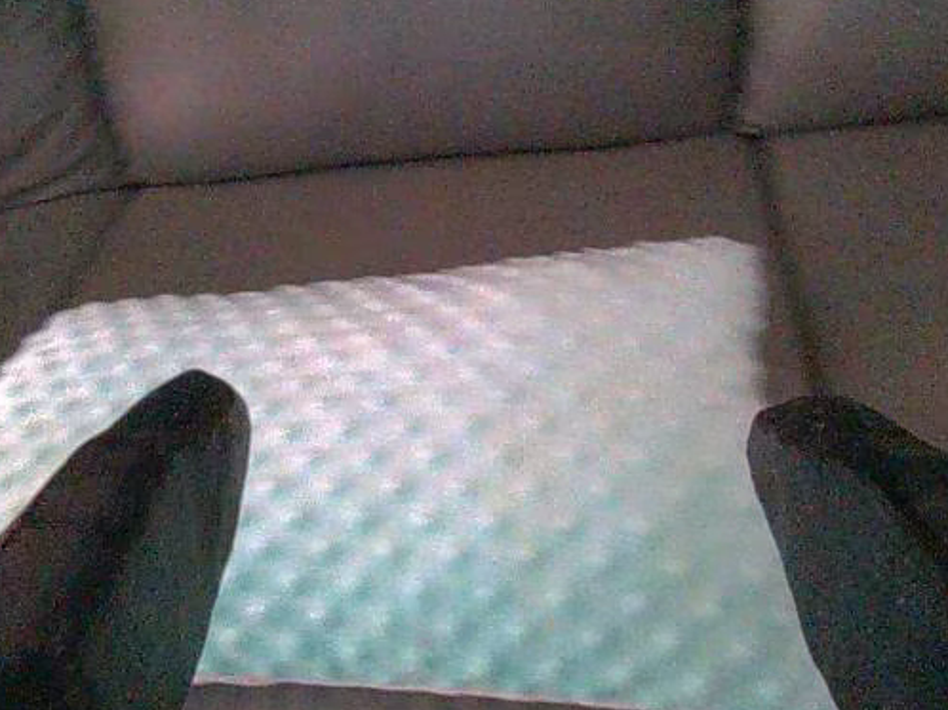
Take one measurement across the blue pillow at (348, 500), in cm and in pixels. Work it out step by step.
Real size ≈ 20.0 cm
Edge pixels: (344, 685), (354, 280)
Size in the image = √((354 − 344)² + (685 − 280)²) = 405 px
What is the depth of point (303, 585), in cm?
31.0
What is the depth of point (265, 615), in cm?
31.4
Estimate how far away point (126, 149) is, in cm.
68.7
